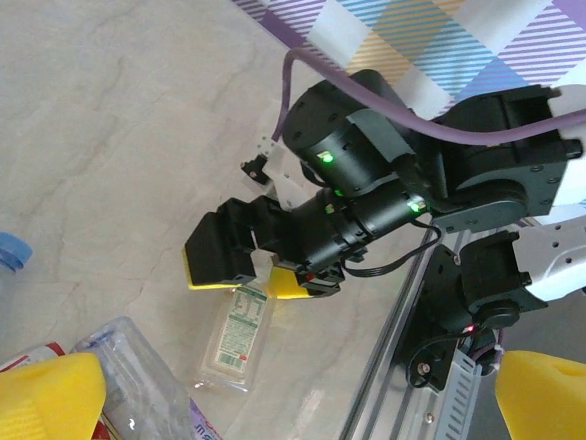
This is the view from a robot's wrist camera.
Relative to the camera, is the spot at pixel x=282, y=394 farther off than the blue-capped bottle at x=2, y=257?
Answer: yes
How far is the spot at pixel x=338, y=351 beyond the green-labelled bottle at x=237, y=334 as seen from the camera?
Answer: The distance from the camera to the spot at pixel x=338, y=351 exceeds that to the green-labelled bottle at x=237, y=334 by 0.094 m.
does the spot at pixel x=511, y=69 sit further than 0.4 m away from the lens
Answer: yes
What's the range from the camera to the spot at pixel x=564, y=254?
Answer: The depth of the spot at pixel x=564, y=254 is 0.345 m.
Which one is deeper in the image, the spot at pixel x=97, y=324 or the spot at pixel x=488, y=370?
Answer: Between the spot at pixel x=488, y=370 and the spot at pixel x=97, y=324, the more distant from the lens is the spot at pixel x=488, y=370.
